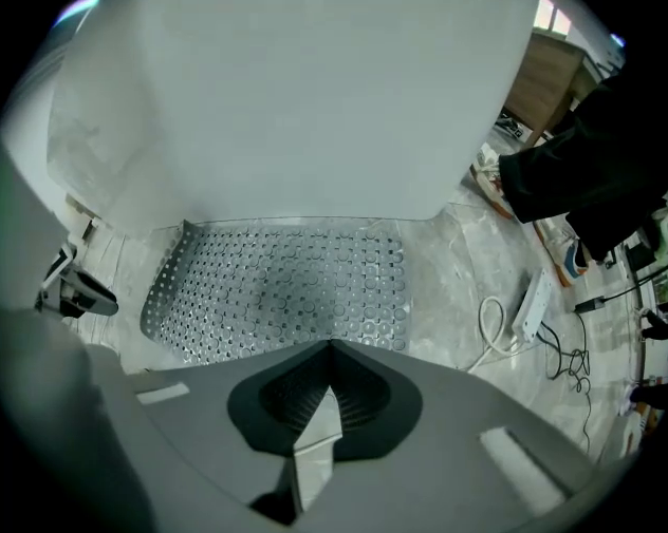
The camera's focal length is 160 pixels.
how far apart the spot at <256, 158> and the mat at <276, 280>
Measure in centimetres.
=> 22.8 centimetres
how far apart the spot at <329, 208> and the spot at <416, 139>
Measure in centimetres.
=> 21.3 centimetres
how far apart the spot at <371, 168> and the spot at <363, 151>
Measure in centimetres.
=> 3.6 centimetres
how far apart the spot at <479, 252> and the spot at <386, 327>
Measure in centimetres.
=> 29.6 centimetres
